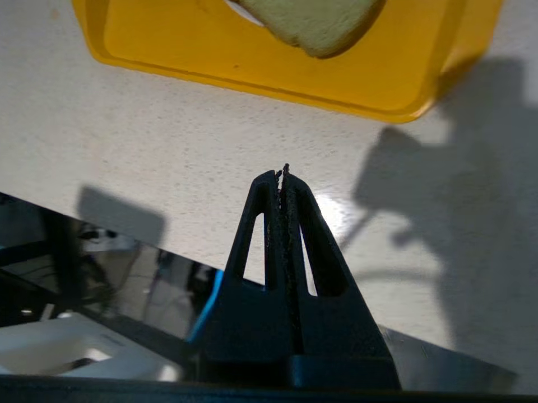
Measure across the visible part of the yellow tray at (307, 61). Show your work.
True span ≈ 37.7 cm
Edge pixels: (100, 61), (473, 61)
Span in pixels = 473 − 100 = 373 px
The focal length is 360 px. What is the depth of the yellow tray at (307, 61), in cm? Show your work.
Depth = focal length × true span / span in pixels = 360 × 37.7 / 373 = 36.4 cm
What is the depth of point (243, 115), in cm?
37.7
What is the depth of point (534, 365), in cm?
31.1
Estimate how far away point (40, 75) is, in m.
0.465
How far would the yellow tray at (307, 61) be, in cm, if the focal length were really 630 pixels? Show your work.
Depth = focal length × true span / span in pixels = 630 × 37.7 / 373 = 63.7 cm
